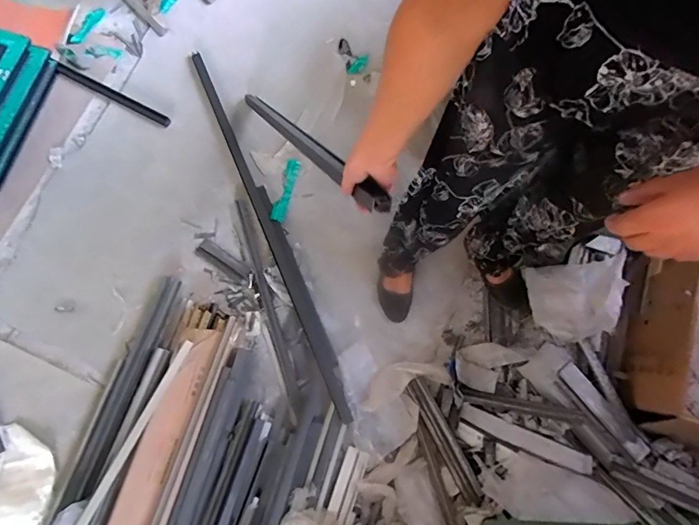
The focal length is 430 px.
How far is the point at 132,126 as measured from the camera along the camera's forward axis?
137.2cm

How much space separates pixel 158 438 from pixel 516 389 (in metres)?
0.931

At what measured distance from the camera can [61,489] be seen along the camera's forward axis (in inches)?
41.57

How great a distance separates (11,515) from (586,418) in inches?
57.58

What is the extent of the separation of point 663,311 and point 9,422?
5.716 feet

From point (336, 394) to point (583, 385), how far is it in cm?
63.5

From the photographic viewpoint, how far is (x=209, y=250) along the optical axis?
1.269 metres

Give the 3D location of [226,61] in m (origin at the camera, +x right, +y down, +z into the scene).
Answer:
(-0.416, -0.675, 1.427)

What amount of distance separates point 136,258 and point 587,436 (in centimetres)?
132.3

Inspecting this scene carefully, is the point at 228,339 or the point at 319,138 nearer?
the point at 228,339

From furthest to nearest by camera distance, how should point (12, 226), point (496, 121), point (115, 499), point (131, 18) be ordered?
point (131, 18) > point (12, 226) > point (115, 499) > point (496, 121)

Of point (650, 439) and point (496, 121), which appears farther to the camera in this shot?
point (650, 439)

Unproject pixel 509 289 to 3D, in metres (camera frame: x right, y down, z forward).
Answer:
(0.449, 0.076, 1.250)

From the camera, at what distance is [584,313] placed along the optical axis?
3.769 feet

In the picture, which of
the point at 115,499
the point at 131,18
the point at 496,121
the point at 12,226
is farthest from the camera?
the point at 131,18

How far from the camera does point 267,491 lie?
1.062 metres

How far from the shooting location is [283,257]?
1255 mm

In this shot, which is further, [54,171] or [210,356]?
[54,171]

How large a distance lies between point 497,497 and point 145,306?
104.1cm

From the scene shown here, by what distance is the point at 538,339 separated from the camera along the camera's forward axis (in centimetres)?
120.5

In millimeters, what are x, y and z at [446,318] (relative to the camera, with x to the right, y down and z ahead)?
(276, 162, 1263)

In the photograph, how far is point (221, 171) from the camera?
4.416ft

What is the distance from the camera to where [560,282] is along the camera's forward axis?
118.5 centimetres
